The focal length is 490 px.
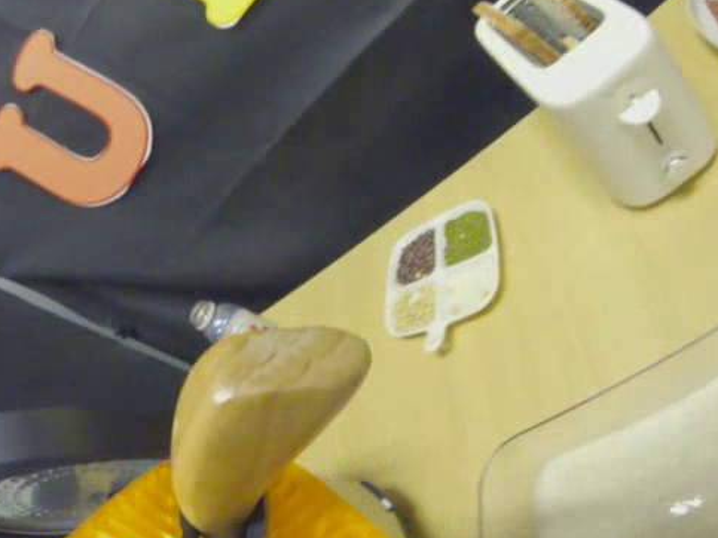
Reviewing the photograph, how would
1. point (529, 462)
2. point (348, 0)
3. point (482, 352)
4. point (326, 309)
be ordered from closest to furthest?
1. point (529, 462)
2. point (482, 352)
3. point (348, 0)
4. point (326, 309)

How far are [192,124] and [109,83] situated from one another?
0.155 m

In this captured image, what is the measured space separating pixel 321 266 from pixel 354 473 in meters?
0.467

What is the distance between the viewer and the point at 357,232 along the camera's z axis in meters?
0.834

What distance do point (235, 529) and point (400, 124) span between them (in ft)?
2.235

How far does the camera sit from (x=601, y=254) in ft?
1.382

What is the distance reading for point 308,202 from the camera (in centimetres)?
79.0

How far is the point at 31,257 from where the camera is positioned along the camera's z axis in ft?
2.675

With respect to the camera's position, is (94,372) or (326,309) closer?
(326,309)

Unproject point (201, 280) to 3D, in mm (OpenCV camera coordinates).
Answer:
(-305, 25, 892)

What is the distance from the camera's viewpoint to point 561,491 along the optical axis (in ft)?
1.063

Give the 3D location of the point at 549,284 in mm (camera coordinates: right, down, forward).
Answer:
(194, 17, 456)

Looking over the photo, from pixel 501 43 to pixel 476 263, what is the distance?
0.266 m

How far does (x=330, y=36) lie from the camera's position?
0.597m

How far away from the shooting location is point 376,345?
603mm

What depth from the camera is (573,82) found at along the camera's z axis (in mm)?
316

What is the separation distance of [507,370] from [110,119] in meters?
0.698

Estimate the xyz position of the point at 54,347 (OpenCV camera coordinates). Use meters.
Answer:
(-0.626, 0.194, 0.840)

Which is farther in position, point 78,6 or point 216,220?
point 216,220

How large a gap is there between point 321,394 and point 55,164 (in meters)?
0.839

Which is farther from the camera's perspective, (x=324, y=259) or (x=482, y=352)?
(x=324, y=259)

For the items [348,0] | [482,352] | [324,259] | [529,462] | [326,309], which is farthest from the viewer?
[324,259]

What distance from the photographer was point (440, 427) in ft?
1.510
